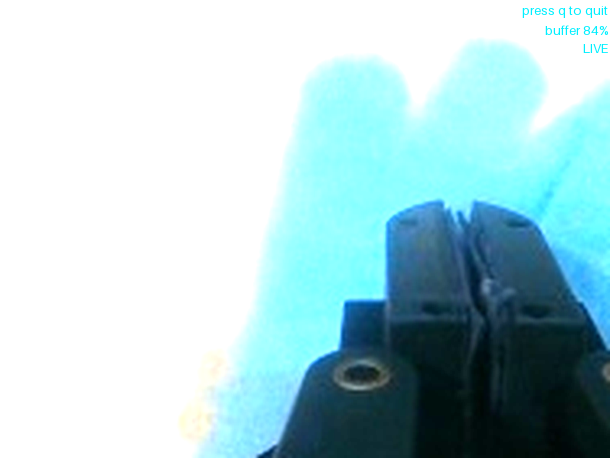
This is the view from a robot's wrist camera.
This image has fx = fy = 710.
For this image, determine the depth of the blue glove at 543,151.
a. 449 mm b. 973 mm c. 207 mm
c
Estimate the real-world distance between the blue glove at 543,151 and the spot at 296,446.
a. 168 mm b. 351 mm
a
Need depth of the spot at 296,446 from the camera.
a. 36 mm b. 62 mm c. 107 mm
b
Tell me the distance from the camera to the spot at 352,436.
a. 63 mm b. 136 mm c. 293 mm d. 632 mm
a
